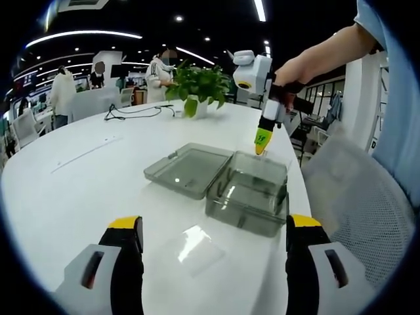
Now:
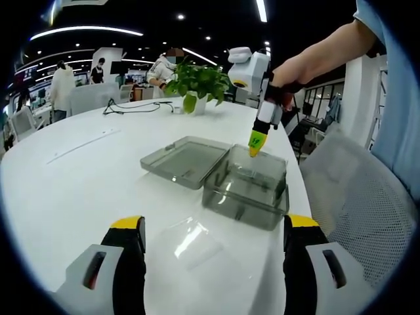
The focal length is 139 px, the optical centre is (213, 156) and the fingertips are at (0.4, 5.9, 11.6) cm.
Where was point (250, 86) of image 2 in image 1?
[254, 87]
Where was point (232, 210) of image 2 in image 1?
[234, 218]
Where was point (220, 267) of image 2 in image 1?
[223, 272]
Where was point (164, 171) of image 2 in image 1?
[167, 182]
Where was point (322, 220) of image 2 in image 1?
[323, 224]
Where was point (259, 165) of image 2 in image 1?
[261, 170]
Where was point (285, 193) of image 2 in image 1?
[286, 201]
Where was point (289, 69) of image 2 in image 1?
[290, 69]
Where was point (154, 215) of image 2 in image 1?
[158, 225]
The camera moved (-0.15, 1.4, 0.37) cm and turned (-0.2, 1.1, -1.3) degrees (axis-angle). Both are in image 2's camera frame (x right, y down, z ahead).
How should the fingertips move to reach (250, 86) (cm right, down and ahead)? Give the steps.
In image 1: (254, 87)
Lens distortion: too large to triangulate
Depth ≈ 22.1 cm
Right of the camera ≈ 6.7 cm
Down from the camera ≈ -12.6 cm
Offset = (right, down, depth) - fingertips = (6.7, -12.6, 22.1) - (0.4, 5.9, 11.6) = (6.3, -18.5, 10.5) cm
Between the fingers? no
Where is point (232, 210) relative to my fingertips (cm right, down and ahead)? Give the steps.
In image 1: (234, 218)
Lens distortion: small
Without the rotation = (234, 218) rotated by (0.2, -1.1, 1.3) degrees = (230, 218)
Disparity in y = 218 - 210 = 8 px, too small to triangulate
Depth ≈ 17.3 cm
Right of the camera ≈ 2.6 cm
Down from the camera ≈ 7.2 cm
Offset = (right, down, depth) - fingertips = (2.6, 7.2, 17.3) - (0.4, 5.9, 11.6) = (2.2, 1.3, 5.7) cm
Between the fingers? no
